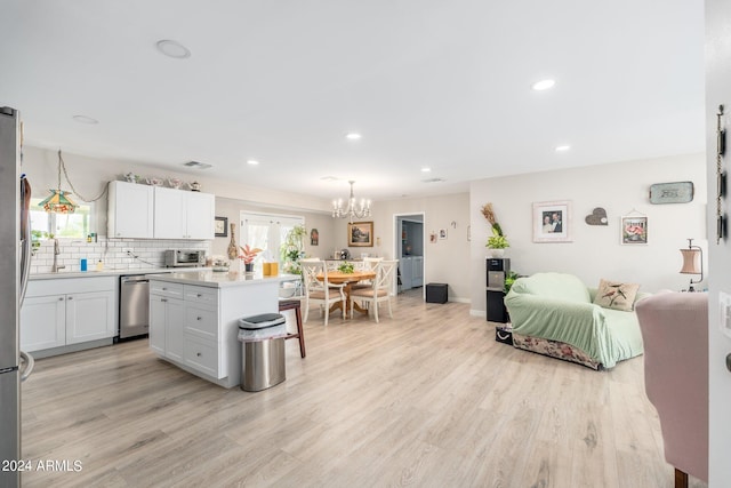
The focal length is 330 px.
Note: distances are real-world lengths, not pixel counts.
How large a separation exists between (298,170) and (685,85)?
4298 mm

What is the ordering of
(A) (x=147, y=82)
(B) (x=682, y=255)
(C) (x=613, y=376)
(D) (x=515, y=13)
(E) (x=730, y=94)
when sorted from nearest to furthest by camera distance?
(E) (x=730, y=94), (D) (x=515, y=13), (A) (x=147, y=82), (C) (x=613, y=376), (B) (x=682, y=255)

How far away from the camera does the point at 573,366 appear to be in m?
3.30

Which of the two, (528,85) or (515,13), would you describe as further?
(528,85)

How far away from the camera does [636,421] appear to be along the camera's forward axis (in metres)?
2.27

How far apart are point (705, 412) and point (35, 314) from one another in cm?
543

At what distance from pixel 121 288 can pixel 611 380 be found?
5.50 meters

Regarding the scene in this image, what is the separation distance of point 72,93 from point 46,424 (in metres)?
2.43

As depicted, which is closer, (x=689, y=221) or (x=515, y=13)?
(x=515, y=13)

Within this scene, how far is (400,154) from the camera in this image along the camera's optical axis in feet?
13.9

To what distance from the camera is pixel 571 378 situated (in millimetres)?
3004

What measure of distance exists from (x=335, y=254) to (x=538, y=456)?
23.1ft

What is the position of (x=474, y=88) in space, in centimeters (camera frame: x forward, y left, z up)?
(250, -83, 118)

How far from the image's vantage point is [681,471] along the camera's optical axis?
157 cm

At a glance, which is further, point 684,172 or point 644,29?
point 684,172

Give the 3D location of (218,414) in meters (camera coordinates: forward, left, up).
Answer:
(2.36, 1.06, -1.22)

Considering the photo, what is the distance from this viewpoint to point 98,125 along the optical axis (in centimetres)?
322

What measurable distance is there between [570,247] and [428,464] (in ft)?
14.1

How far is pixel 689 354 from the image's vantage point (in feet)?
4.77

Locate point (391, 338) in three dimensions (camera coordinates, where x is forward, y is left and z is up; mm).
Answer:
(4312, -338, -1247)

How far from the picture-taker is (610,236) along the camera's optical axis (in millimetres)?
4656

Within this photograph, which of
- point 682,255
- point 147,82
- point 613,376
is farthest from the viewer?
point 682,255

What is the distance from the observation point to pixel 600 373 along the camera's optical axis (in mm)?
3135
